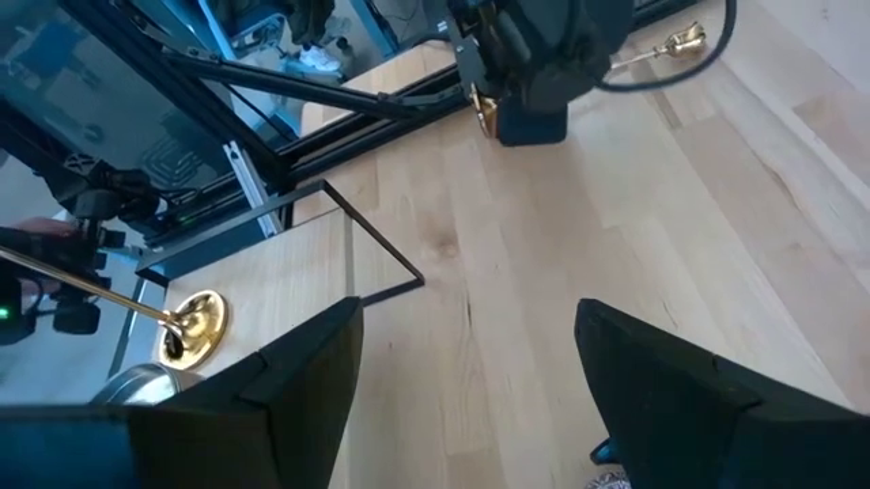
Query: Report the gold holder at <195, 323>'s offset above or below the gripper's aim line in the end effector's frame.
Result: Down by 13.4 cm
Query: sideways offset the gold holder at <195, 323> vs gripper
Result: Left by 20.7 cm
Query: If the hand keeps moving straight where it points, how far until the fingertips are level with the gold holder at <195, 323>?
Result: Around 21.7 cm
